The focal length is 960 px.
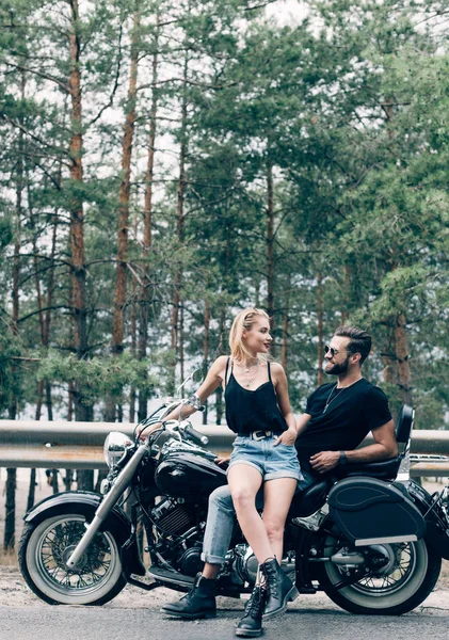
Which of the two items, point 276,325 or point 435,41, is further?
point 276,325

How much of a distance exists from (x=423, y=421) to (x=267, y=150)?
23548mm

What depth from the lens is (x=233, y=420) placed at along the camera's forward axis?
16.8ft

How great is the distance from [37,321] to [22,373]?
14.9 meters

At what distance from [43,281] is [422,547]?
32266 millimetres

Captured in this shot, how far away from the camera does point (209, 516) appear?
16.2 feet

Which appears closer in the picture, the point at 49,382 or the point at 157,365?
the point at 157,365

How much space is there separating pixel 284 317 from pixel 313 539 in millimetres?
28480

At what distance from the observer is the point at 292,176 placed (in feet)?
85.0

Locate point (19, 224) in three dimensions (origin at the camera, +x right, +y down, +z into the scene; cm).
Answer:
(-465, -217, 2180)

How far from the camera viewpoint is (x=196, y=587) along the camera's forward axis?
492cm

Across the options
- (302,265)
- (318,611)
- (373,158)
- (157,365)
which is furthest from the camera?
(302,265)

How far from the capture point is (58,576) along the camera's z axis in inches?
205

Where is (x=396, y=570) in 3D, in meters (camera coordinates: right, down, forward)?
(0.93, 1.35, 5.19)

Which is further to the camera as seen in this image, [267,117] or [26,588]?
[267,117]

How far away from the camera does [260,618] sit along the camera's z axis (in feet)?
15.2

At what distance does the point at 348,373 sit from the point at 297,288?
28799mm

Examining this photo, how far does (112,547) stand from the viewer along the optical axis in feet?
17.0

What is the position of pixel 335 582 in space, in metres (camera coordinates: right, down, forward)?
(0.60, 1.41, 5.16)

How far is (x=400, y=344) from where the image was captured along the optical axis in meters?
28.1

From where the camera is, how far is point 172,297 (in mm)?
22953

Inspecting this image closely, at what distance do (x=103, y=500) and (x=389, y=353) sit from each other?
79.3ft

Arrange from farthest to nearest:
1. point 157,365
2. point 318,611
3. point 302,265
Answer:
1. point 302,265
2. point 157,365
3. point 318,611
